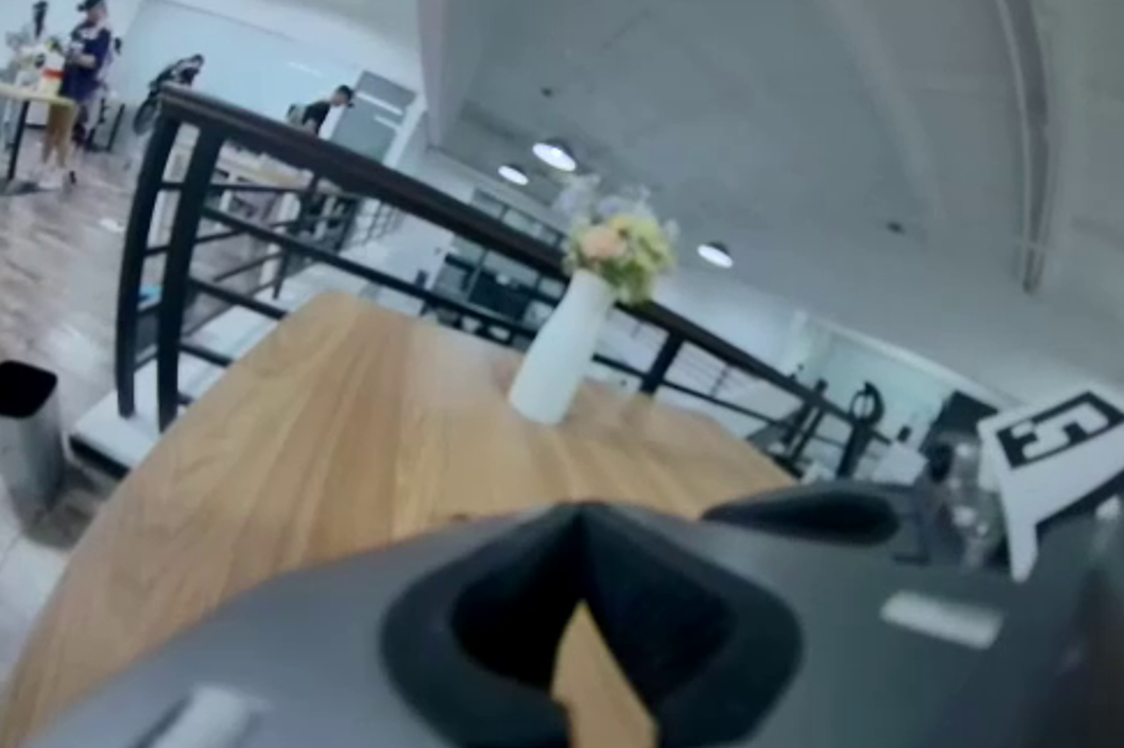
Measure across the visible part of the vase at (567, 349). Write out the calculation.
True span: about 8.3 cm
Edge pixels: (539, 336), (589, 359)
Span in the image = sqrt((589 - 539)^2 + (359 - 336)^2) = 55 px
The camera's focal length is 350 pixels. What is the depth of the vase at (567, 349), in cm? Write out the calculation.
Distance = focal length * true span / span in the image = 350 * 8.3 / 55 = 52.8 cm
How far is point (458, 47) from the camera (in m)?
2.445
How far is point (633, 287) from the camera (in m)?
0.491
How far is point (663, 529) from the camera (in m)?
0.083
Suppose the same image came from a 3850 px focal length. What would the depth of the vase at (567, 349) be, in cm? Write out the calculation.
Distance = focal length * true span / span in the image = 3850 * 8.3 / 55 = 581.0 cm
